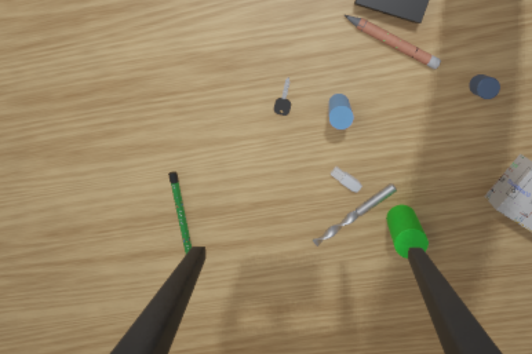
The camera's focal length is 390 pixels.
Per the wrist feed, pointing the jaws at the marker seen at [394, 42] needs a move up.
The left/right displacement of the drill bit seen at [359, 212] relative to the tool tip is 6.5 cm to the right.
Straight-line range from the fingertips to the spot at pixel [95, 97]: 41.6 cm.
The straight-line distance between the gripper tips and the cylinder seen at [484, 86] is 34.0 cm.
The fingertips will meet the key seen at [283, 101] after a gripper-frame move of 2.9 cm to the left, 0.2 cm up and 31.1 cm forward.
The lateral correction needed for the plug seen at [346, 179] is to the right.
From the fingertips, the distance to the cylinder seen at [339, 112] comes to 24.3 cm.
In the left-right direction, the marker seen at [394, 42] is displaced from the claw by 9.7 cm to the right.
